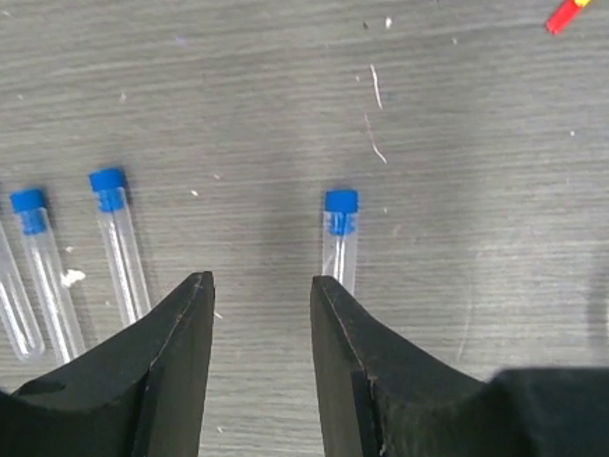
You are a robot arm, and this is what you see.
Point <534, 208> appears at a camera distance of 8.5 inches.
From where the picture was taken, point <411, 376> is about 3.1 inches away.
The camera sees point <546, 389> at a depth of 1.4 inches.
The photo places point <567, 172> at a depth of 8.4 inches.
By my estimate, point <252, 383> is 9.1 inches from the camera.
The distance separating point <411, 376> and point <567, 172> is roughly 6.4 inches.
